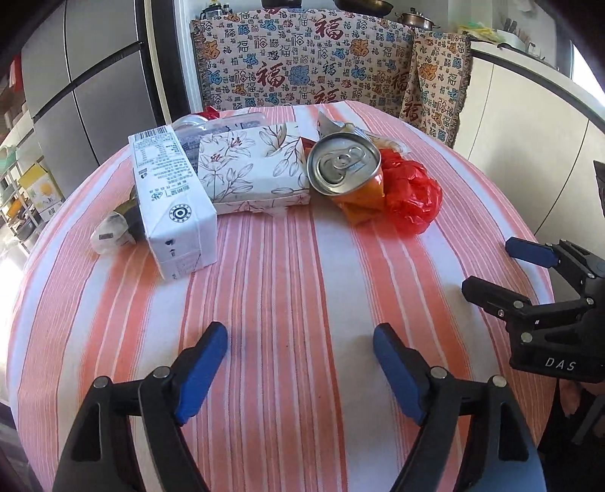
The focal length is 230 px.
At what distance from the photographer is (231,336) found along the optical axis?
0.391 feet

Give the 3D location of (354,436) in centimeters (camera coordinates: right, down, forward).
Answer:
(2.7, 8.5, 8.5)

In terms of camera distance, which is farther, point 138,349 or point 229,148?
point 229,148

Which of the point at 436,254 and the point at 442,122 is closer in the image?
the point at 436,254

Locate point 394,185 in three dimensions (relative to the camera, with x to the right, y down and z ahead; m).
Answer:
(0.071, -0.054, 0.153)

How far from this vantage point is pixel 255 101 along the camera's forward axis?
835 millimetres

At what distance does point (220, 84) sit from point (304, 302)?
103.7 centimetres

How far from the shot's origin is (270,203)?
6.37 inches

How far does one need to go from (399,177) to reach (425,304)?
95mm

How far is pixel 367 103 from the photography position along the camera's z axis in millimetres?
890

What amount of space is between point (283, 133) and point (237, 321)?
144 millimetres

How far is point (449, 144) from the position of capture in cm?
74.9

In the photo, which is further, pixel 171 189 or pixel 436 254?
pixel 436 254

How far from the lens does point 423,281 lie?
0.458ft

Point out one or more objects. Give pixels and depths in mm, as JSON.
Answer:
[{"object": "crushed orange can", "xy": [348, 170], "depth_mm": 147}, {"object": "striped table", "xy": [303, 288], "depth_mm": 138}, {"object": "crumpled white wad", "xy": [112, 232], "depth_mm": 137}, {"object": "white milk carton", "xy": [169, 201], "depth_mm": 109}, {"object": "floral box", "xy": [253, 166], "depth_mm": 154}, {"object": "red plastic bag", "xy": [411, 196], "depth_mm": 143}]

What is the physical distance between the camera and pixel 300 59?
27.39 inches

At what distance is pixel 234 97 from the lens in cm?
80.6

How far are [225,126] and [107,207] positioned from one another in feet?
0.577
